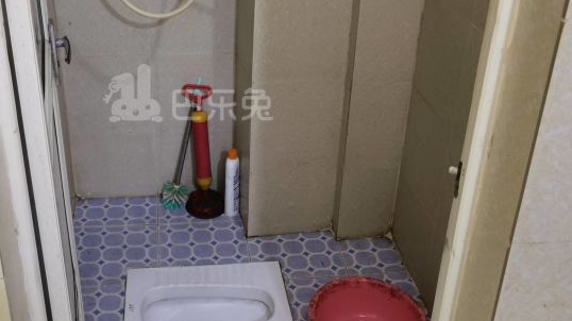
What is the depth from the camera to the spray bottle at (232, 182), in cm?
234.9
